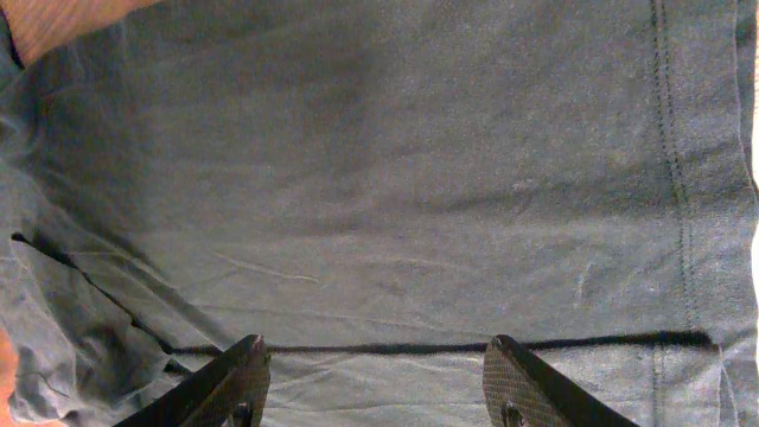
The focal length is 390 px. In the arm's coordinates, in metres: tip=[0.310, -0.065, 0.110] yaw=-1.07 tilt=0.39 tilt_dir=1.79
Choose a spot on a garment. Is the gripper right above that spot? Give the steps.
Garment: at (333, 173)
Going straight down, the gripper lands at: (462, 212)
Error right in the image ≈ -0.075 m
Error up in the image ≈ 0.014 m
Image right, in the arm's axes = (cos(yaw), sin(yaw)) = (cos(-1.07), sin(-1.07)) = (0.480, -0.877)
Image up, in the arm's axes = (-sin(yaw), cos(yaw)) = (0.877, 0.480)
Move = error right · image right + error up · image up = -0.075 · (0.480, -0.877) + 0.014 · (0.877, 0.480) = (-0.024, 0.072) m
New position = tip + move = (0.310, -0.065) + (-0.024, 0.072) = (0.286, 0.007) m
Length of the move = √((-0.024)² + 0.072²) = 0.076 m
Lined up (within 0.02 m)? 0.076 ≥ 0.02, so no
